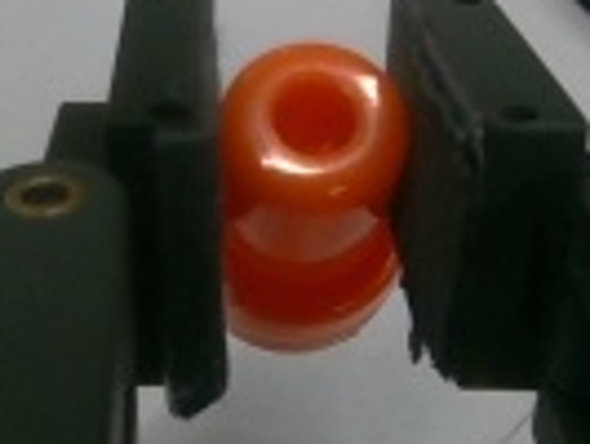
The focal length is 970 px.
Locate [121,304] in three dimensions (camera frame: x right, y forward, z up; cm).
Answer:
(-1.2, 6.7, -0.6)

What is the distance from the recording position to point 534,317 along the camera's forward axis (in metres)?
0.090

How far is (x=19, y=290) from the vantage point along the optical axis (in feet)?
0.216

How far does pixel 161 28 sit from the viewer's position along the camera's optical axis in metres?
0.096

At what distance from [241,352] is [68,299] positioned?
88 millimetres

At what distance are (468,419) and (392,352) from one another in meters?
0.015

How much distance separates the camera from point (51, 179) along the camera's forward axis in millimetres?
78

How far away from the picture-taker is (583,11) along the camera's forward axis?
19.6cm

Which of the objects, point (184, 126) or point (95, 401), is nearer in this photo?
point (95, 401)

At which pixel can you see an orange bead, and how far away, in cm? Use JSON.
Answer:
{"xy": [308, 197], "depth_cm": 9.9}

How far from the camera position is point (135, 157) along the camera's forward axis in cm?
8.2

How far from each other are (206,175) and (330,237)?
2.5 centimetres

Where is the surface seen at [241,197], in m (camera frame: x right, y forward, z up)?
(-0.006, 0.100, 0.003)

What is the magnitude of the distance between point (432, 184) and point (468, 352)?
0.053ft

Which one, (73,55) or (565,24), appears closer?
(73,55)

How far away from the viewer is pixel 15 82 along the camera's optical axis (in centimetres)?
16.8

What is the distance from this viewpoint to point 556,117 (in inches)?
3.32

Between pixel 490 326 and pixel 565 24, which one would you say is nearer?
pixel 490 326
